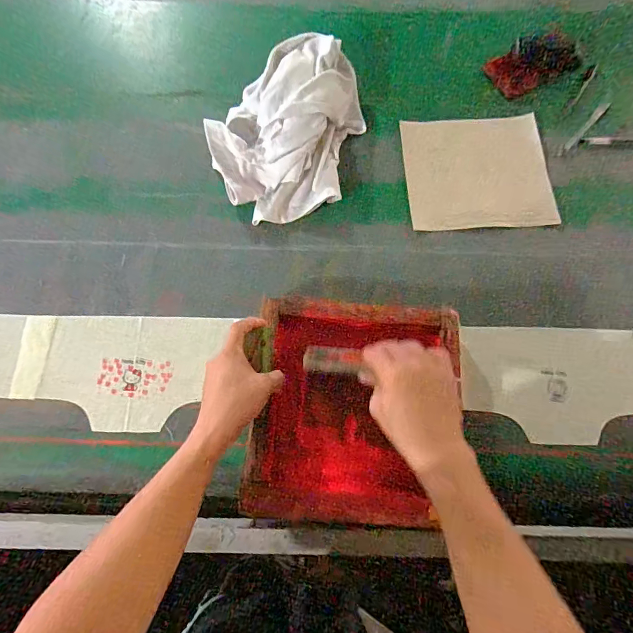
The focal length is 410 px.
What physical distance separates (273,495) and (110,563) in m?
0.194

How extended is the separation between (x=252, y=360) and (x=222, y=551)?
0.233 metres

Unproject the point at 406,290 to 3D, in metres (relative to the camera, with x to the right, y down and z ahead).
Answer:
(0.124, -0.036, 0.565)

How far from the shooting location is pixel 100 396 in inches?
21.06

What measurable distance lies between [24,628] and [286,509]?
26.0cm

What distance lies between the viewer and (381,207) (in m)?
0.618

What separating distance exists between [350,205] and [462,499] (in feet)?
1.376

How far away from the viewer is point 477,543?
36.9 cm

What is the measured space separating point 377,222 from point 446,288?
14.0cm

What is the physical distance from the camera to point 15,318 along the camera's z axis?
0.556 metres

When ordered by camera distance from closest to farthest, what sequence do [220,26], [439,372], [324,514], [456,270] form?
[439,372], [324,514], [456,270], [220,26]

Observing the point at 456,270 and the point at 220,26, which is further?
the point at 220,26

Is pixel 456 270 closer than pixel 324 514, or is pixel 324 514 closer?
pixel 324 514

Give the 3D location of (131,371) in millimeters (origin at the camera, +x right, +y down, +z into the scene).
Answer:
(-245, 73, 544)

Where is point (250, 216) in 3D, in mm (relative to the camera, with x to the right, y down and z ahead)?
(-97, -147, 604)

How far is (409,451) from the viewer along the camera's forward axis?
1.283 ft

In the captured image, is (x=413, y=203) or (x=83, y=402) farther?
(x=413, y=203)

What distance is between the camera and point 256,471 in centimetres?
49.1

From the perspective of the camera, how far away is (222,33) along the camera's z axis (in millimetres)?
725

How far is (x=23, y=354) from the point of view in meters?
0.547

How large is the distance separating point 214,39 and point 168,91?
139mm

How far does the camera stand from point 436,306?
532 millimetres

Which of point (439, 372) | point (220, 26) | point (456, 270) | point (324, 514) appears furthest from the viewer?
point (220, 26)
